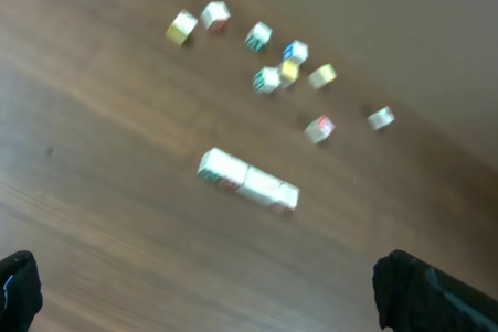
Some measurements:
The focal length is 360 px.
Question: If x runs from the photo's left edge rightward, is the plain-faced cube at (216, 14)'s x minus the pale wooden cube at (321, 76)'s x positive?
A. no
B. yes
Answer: A.

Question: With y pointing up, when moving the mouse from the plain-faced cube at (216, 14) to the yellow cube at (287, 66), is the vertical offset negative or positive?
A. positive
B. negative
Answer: B.

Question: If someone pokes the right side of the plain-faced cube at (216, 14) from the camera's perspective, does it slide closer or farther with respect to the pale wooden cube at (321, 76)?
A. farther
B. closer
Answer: A.

